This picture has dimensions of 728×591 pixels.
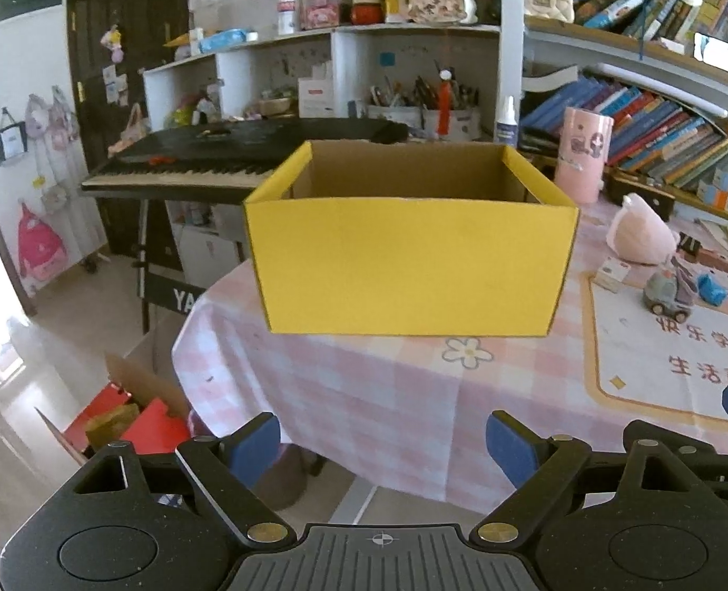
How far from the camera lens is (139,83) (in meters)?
1.403

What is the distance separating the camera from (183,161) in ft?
2.774

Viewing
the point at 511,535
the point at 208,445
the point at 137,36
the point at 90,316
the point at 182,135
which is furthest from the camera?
the point at 90,316

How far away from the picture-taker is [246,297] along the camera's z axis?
0.374m

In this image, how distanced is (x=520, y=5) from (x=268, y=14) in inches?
31.40

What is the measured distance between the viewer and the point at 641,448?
74 mm

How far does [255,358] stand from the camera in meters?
0.380

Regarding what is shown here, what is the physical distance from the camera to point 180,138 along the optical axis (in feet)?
3.231

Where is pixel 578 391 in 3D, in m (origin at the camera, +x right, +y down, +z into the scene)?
(0.159, 0.069, 0.254)

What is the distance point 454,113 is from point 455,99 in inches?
2.26

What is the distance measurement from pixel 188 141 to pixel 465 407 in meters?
0.999

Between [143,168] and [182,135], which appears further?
[182,135]

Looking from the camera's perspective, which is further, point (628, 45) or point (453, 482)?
point (628, 45)

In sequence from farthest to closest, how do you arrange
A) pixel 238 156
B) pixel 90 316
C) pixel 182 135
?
pixel 90 316
pixel 182 135
pixel 238 156

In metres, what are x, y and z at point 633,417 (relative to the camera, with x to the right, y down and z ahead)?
(0.195, 0.086, 0.226)

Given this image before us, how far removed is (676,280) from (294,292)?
14.61 inches

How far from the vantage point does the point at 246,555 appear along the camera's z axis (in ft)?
0.170

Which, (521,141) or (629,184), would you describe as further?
(521,141)

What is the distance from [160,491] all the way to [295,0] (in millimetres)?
1084

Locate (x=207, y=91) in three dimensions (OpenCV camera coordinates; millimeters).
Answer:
(-535, -697, 1131)

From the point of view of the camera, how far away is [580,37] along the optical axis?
571 millimetres

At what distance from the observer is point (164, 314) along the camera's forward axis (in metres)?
1.262

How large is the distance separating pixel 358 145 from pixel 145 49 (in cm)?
159.6
